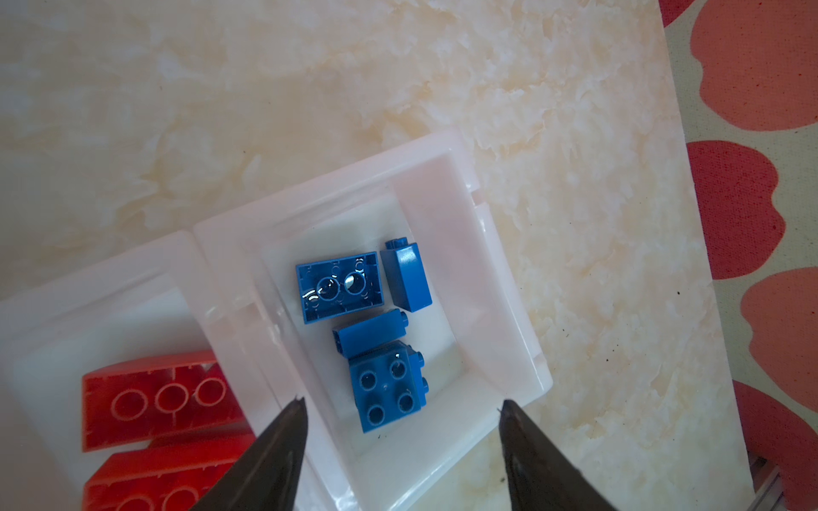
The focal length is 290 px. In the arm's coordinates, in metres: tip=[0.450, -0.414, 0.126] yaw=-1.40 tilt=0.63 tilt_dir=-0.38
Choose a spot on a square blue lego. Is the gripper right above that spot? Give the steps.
Square blue lego: pixel (386, 390)
Spot straight below the gripper: (360, 362)
Gap right in the image ≈ 0.013 m
Gap up in the image ≈ -0.013 m
Image right, in the arm's axes = (cos(yaw), sin(yaw)) = (cos(-1.40), sin(-1.40)) = (0.170, -0.985)
Image up, in the arm's axes = (-sin(yaw), cos(yaw)) = (0.985, 0.170)
Move = gap right × image right + gap up × image up = 0.013 × (0.170, -0.985) + (-0.013) × (0.985, 0.170) = (-0.011, -0.015) m
Target = tip + move = (0.450, -0.414) + (-0.011, -0.015) = (0.439, -0.429) m
Distance to move = √((-0.011)² + (-0.015)²) = 0.019 m
Lined up (within 0.02 m)? 0.019 < 0.02, so yes
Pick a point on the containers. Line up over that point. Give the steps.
Containers: pixel (442, 213)
Spot straight below the gripper: (360, 362)
Gap right in the image ≈ 0.044 m
Gap up in the image ≈ 0.075 m
Image right, in the arm's axes = (cos(yaw), sin(yaw)) = (cos(-1.40), sin(-1.40)) = (0.170, -0.985)
Image up, in the arm's axes = (-sin(yaw), cos(yaw)) = (0.985, 0.170)
Move = gap right × image right + gap up × image up = 0.044 × (0.170, -0.985) + 0.075 × (0.985, 0.170) = (0.081, -0.031) m
Target = tip + move = (0.450, -0.414) + (0.081, -0.031) = (0.531, -0.445) m
Distance to move = √(0.081² + (-0.031)²) = 0.087 m
Lined up to begin with (within 0.02 m)? 0.087 ≥ 0.02, so no
